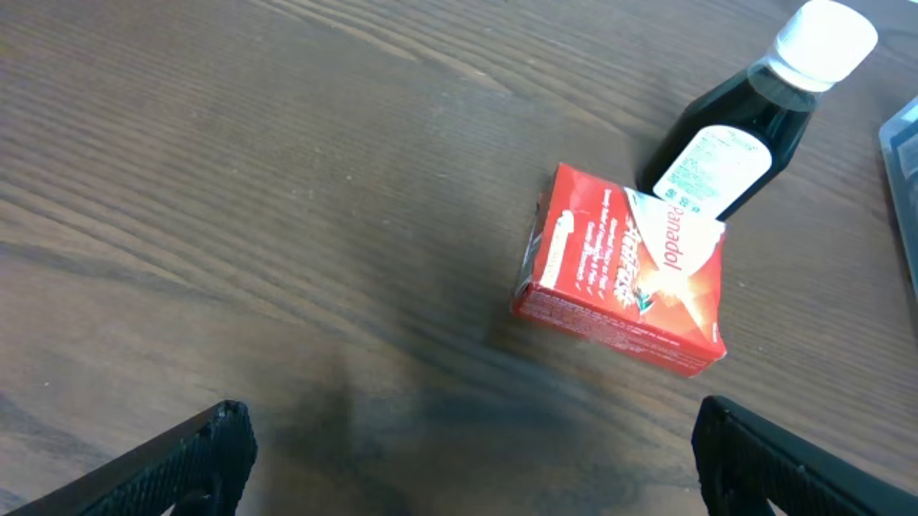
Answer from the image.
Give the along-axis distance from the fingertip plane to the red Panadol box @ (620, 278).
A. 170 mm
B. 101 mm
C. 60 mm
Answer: B
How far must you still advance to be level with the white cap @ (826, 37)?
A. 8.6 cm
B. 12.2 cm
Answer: B
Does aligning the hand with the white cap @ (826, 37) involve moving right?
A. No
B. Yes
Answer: B
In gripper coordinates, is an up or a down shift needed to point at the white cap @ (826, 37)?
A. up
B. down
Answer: A
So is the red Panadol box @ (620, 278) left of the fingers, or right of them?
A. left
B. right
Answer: B
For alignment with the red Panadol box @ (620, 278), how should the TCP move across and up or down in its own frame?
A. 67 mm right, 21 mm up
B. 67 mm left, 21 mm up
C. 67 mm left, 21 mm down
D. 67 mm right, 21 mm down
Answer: D
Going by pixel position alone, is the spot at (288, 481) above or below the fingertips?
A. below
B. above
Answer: A
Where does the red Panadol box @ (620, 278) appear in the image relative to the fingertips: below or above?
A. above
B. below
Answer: A
